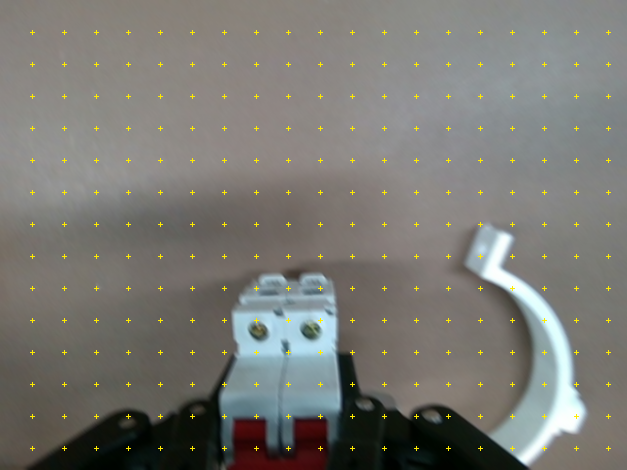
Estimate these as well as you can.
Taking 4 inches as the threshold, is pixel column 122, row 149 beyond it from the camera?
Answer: yes
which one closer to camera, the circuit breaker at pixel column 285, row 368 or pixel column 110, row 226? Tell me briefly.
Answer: The circuit breaker at pixel column 285, row 368, I think.
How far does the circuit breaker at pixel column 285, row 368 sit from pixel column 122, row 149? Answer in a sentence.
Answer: It's about 5.0 inches.
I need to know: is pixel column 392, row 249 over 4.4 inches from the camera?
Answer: yes
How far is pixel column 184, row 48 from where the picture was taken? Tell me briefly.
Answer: 6.6 inches, roughly.
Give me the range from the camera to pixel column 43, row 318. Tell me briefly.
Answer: Maybe 7.7 inches.
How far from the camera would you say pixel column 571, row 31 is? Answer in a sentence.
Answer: I'd estimate 6.3 inches.
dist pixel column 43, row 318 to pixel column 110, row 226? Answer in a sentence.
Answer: My estimate is 2.5 inches.
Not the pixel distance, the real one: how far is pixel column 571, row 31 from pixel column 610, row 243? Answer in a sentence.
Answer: I'd say 3.8 inches.
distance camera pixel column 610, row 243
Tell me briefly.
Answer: 7.0 inches.
